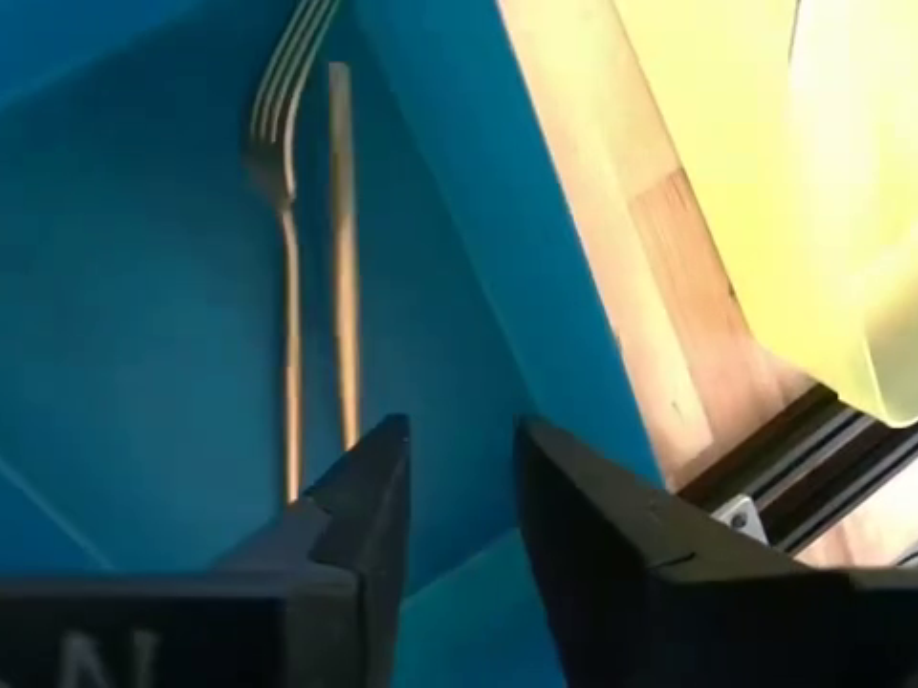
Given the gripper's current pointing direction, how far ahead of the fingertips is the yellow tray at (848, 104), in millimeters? 182
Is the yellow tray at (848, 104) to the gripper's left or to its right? right
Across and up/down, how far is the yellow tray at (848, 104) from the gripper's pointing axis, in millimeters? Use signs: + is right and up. (169, 59)
